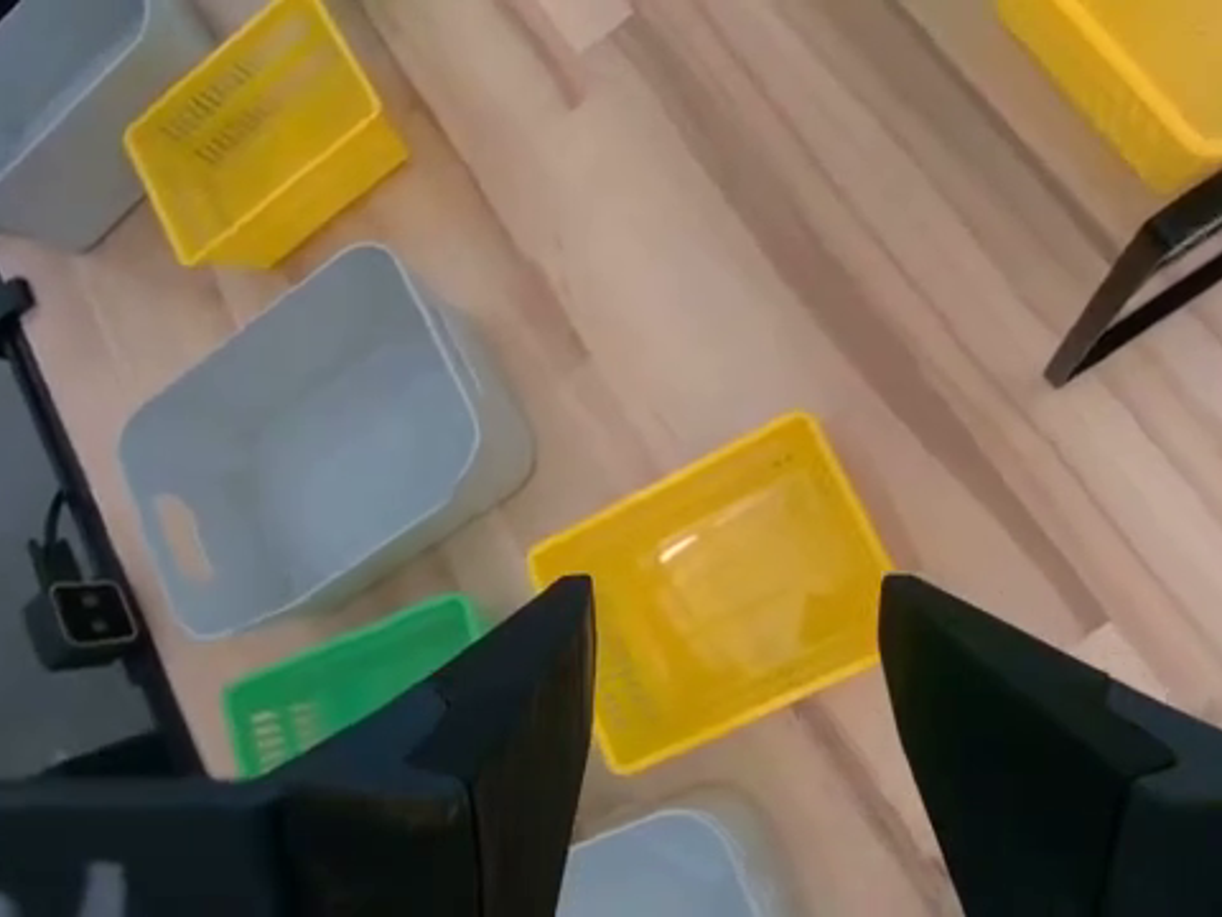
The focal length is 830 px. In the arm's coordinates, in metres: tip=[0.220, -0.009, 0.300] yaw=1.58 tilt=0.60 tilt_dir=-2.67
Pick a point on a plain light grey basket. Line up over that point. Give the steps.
Plain light grey basket: at (334, 441)
Going straight down, the gripper lands at: (879, 605)
Error right in the image ≈ -0.317 m
Error up in the image ≈ 0.098 m
Image right, in the arm's axes = (cos(yaw), sin(yaw)) = (cos(1.58), sin(1.58)) = (-0.009, 1.000)
Image up, in the arm's axes = (-sin(yaw), cos(yaw)) = (-1.000, -0.009)
Move = error right × image right + error up × image up = -0.317 × (-0.009, 1.000) + 0.098 × (-1.000, -0.009) = (-0.095, -0.318) m
Goal = tip + move = (0.220, -0.009) + (-0.095, -0.318) = (0.125, -0.327) m
Length of the move = √((-0.095)² + (-0.318)²) = 0.332 m
Lined up already (within 0.02 m)? 0.332 ≥ 0.02, so no
